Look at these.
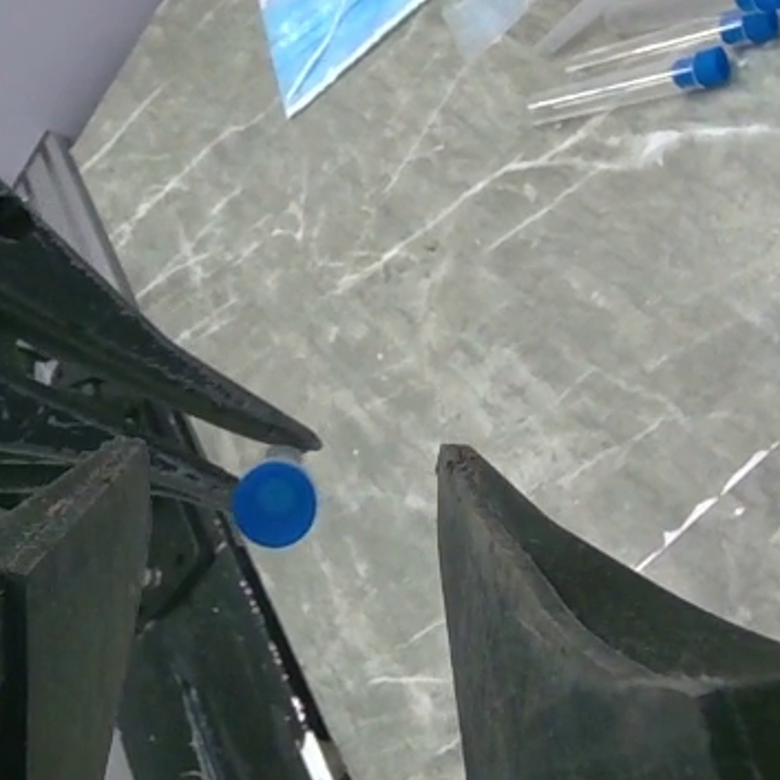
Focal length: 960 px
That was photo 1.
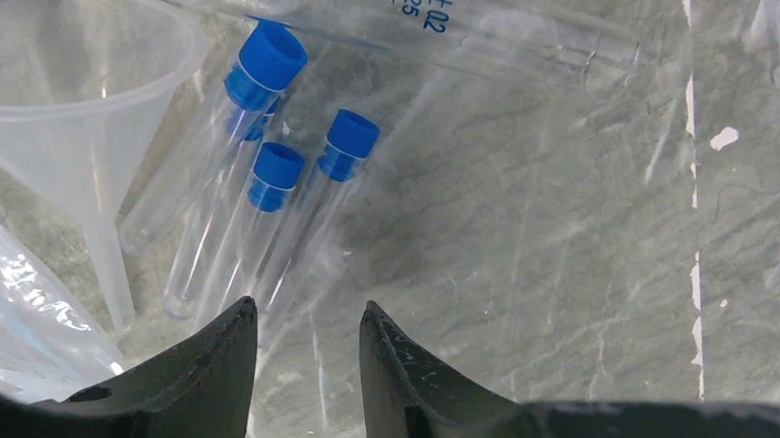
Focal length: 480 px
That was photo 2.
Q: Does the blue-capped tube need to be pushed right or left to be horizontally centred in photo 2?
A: Right.
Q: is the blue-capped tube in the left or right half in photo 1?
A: Right.
